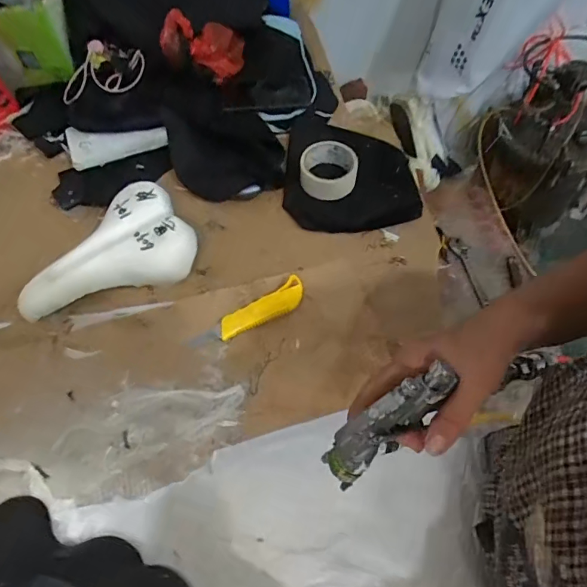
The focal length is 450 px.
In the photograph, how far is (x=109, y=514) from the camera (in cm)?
51.8

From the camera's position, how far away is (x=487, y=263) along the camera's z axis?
1522 mm

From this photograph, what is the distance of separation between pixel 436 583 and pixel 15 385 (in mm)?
564

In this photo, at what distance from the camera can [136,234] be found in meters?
0.615

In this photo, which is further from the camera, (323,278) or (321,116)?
(321,116)

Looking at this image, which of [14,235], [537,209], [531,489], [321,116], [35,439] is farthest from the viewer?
[537,209]

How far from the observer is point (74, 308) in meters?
0.644

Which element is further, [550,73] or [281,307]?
[550,73]

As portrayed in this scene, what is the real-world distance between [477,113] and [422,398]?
1644mm

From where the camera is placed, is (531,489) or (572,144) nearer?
(531,489)

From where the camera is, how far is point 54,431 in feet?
1.838

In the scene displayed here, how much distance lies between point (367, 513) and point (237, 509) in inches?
6.02

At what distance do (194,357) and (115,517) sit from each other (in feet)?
0.679

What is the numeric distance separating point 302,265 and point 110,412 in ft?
1.094

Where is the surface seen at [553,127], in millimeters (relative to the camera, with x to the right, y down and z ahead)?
(817, -522, 1410)

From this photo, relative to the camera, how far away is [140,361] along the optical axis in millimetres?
605

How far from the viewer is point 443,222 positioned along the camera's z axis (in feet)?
5.335

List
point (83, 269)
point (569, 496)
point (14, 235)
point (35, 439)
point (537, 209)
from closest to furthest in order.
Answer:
point (569, 496), point (35, 439), point (83, 269), point (14, 235), point (537, 209)

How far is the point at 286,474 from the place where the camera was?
0.547m

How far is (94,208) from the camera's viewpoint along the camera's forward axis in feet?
2.351

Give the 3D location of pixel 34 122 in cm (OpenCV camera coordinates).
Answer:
(-45.4, -30.0, 78.6)

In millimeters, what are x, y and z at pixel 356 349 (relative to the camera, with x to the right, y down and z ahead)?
(86, 76, 611)

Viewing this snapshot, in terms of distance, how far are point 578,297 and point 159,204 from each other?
51.8 centimetres
